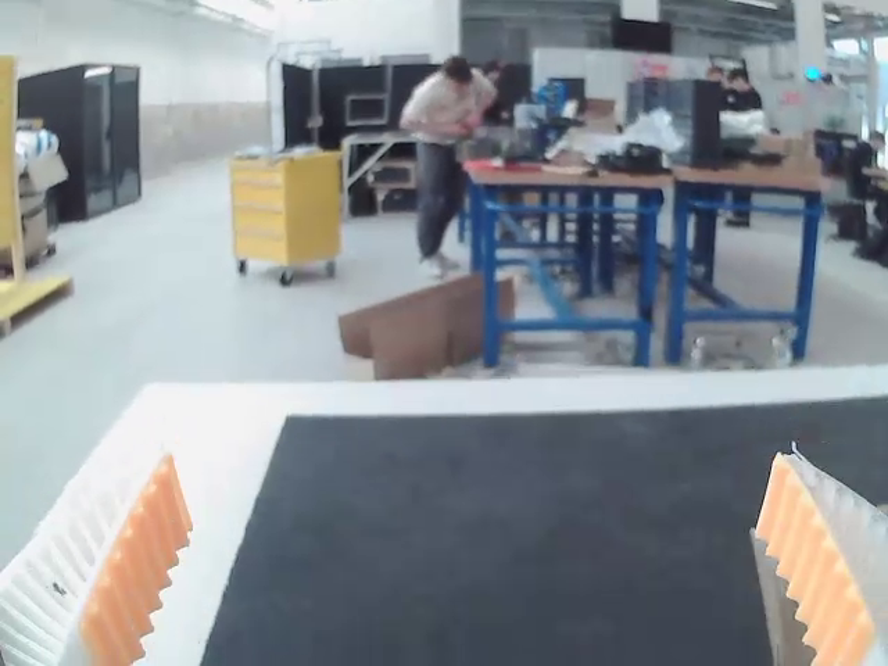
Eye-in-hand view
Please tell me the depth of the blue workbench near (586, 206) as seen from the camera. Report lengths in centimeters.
310.8 cm

